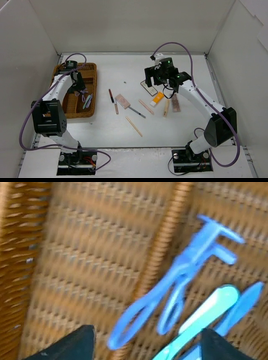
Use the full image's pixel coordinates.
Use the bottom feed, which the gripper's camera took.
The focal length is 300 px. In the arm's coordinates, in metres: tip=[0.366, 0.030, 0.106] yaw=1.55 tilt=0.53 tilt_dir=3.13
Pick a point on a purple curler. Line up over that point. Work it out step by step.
Purple curler: at (182, 270)
Going straight down, the gripper lands at: (147, 312)
Offset right in the image ~ 0.021 m
Offset up in the image ~ 0.022 m
Image right, in the arm's axes = (cos(yaw), sin(yaw)) = (cos(1.55), sin(1.55)) = (0.021, 1.000)
Image up, in the arm's axes = (-sin(yaw), cos(yaw)) = (-1.000, 0.021)
Move = offset right * image right + offset up * image up = 0.021 * (0.021, 1.000) + 0.022 * (-1.000, 0.021) = (-0.022, 0.021) m
New position = tip + move = (0.366, 0.030) + (-0.022, 0.021) = (0.344, 0.051) m
Length of the move = sqrt((-0.022)**2 + 0.021**2) = 0.030 m
Lined up to begin with (within 0.02 m)? 0.030 >= 0.02, so no
